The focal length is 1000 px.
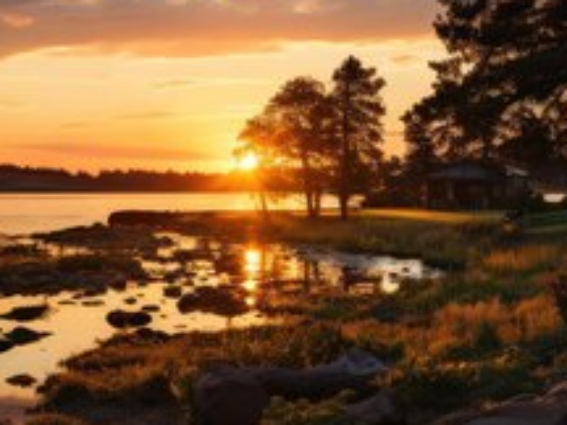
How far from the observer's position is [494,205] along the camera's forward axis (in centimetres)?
6744

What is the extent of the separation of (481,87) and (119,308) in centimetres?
1635

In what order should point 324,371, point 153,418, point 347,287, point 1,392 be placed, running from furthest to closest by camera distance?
point 347,287 → point 1,392 → point 153,418 → point 324,371

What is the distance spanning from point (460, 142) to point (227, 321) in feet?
84.3

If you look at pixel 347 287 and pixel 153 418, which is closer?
pixel 153 418

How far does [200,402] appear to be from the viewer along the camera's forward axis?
1123 cm

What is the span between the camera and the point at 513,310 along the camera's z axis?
1430 centimetres

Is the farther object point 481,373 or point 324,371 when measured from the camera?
point 324,371

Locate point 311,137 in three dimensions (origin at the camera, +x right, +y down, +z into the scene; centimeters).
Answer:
(186, -476, 6435)

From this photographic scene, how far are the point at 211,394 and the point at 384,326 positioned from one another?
5.68 m

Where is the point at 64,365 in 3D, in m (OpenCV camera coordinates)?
(-3.68, 2.65, 18.15)

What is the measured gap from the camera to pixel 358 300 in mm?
22748

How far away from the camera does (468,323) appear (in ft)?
45.8

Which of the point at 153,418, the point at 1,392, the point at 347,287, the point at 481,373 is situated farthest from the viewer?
the point at 347,287

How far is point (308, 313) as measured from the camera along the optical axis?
21.6 meters

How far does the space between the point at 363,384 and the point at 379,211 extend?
217 feet

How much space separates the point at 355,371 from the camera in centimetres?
1073

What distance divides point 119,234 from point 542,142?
35.6 meters

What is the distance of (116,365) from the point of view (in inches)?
670

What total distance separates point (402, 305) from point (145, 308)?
910 cm

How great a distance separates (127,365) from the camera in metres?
16.7

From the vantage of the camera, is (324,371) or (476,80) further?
(476,80)

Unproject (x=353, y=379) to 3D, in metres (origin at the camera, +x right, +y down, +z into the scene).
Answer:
(0.73, 1.73, 10.39)
